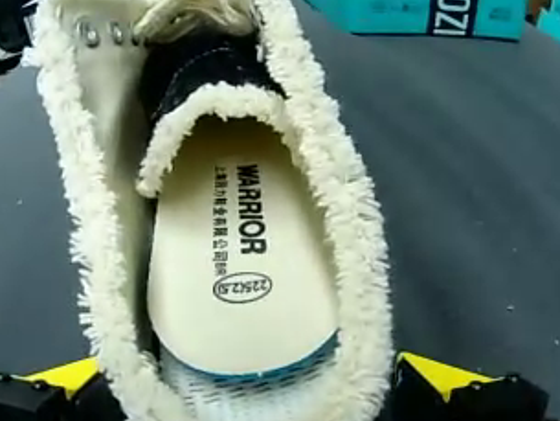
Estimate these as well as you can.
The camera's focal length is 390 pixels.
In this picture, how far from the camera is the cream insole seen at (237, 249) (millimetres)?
102

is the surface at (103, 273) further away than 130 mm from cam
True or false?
False.

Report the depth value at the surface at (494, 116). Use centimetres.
22.4

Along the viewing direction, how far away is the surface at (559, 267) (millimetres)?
135

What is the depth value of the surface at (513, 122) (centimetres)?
22.0

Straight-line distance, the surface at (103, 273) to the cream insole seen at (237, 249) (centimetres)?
3.7

